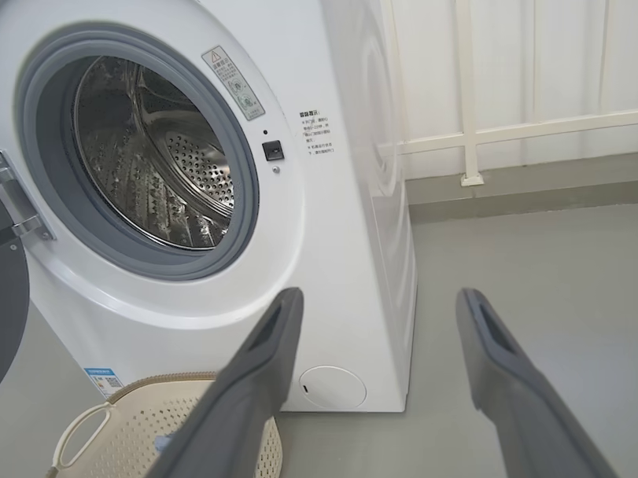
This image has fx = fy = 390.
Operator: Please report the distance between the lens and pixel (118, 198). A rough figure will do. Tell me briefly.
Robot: Roughly 68 centimetres.
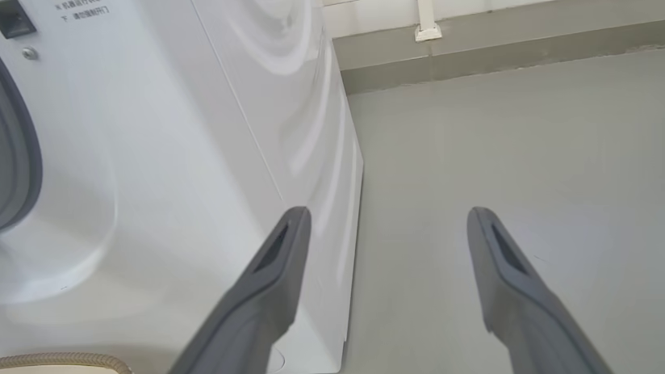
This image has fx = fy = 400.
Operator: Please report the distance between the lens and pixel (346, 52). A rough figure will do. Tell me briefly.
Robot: Roughly 106 centimetres.
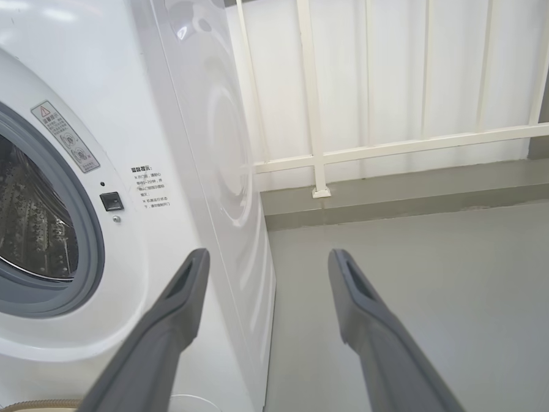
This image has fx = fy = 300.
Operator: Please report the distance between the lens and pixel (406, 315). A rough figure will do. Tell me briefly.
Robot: Roughly 70 centimetres.
